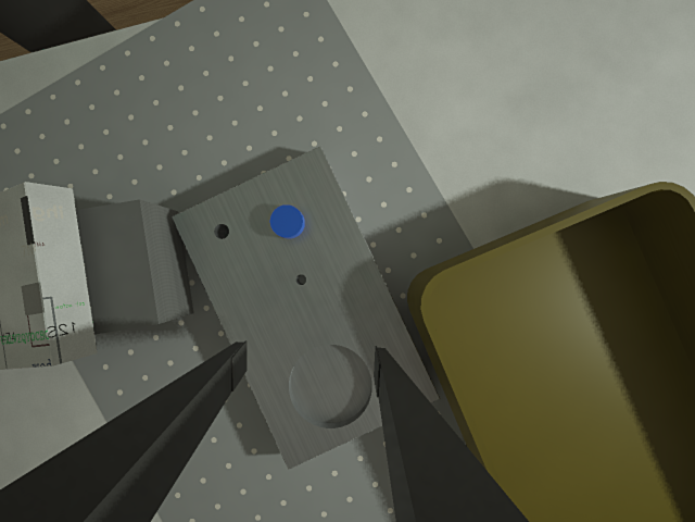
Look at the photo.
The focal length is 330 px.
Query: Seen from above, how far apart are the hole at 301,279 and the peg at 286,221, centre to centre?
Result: 3.6 cm
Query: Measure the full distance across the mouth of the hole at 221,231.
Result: 1.0 cm
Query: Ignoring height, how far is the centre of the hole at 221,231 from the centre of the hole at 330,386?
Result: 11.9 cm
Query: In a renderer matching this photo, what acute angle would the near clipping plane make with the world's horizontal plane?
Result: 1°
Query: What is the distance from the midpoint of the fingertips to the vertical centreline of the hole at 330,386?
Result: 3.2 cm
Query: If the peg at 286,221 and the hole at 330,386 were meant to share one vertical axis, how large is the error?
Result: 10.5 cm
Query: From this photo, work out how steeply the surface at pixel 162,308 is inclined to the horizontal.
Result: 89°
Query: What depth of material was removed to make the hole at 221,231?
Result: 1.6 cm
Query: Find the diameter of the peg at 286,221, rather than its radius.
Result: 2.0 cm
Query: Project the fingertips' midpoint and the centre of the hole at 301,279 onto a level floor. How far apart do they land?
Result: 3.7 cm
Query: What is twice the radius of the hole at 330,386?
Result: 5.2 cm
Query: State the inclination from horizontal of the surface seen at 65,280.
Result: 70°
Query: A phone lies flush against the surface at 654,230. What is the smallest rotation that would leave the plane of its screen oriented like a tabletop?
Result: 90°
